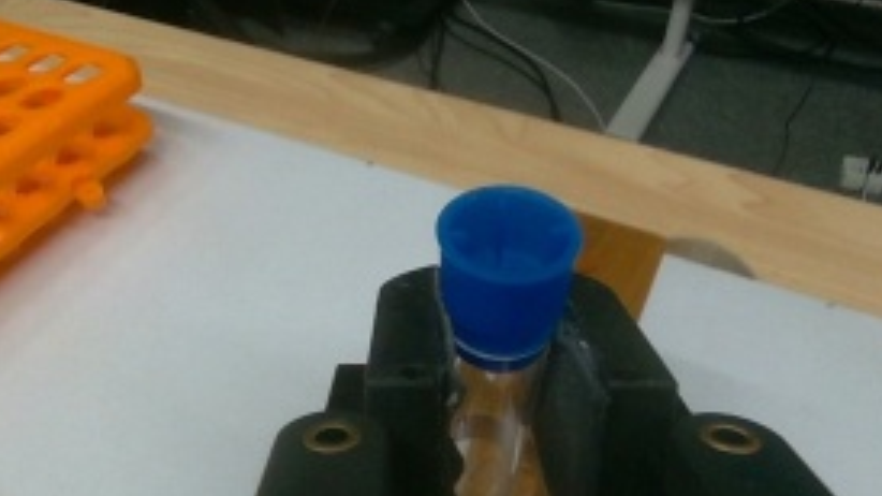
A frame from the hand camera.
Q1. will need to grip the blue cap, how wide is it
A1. 1.3 cm or so.

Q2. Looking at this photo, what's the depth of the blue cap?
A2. Around 7.0 cm.

